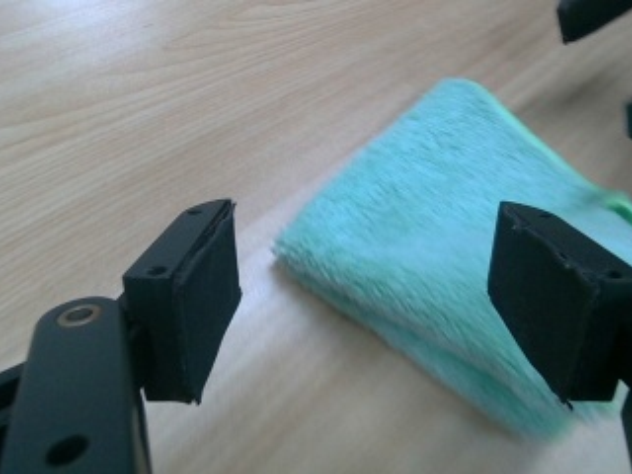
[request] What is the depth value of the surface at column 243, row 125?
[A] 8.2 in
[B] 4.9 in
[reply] A
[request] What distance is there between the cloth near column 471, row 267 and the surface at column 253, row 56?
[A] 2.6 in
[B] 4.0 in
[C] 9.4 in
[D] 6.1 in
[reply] D
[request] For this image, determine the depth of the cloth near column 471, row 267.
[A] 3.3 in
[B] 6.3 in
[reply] B
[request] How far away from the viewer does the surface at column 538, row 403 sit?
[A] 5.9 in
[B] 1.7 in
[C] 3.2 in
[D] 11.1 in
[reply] A
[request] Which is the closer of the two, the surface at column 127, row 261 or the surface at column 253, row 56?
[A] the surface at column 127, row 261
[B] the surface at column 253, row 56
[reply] A
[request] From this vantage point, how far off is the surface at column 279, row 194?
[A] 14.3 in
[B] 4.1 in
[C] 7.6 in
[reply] C
